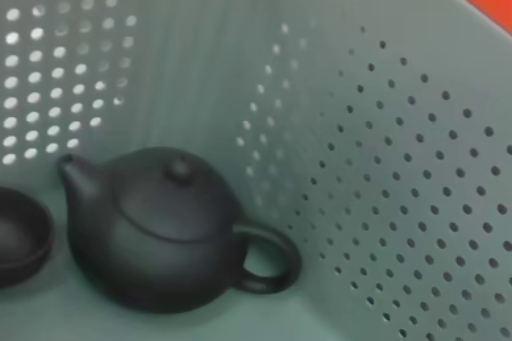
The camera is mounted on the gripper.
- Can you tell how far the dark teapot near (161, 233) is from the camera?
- Its depth is about 33.7 cm.
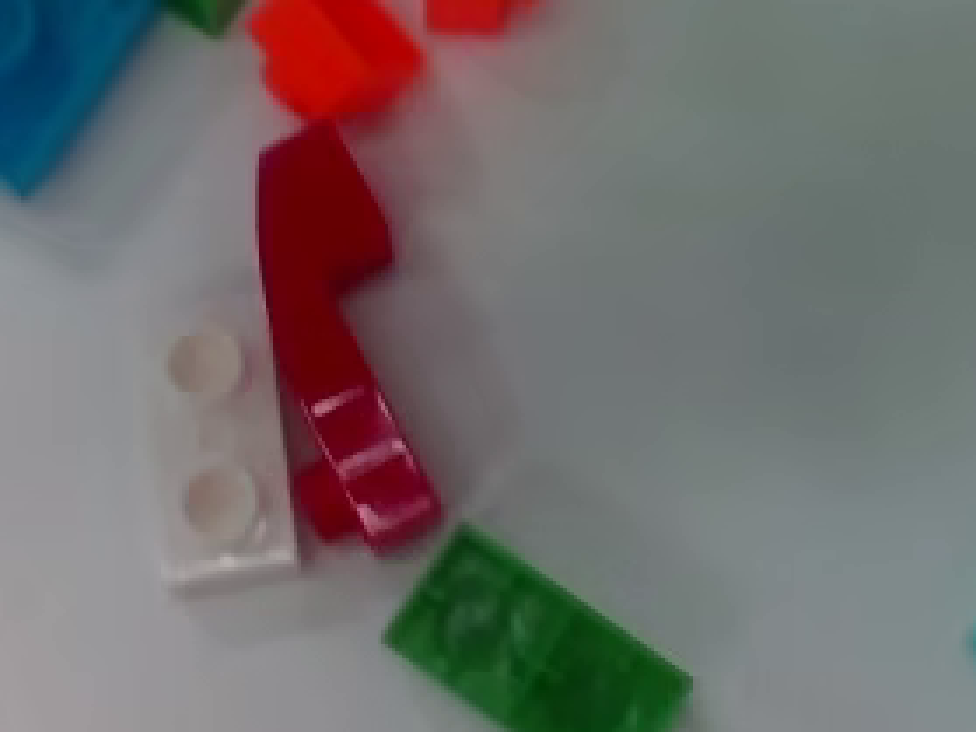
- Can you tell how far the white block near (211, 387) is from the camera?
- Its depth is about 24.1 cm.
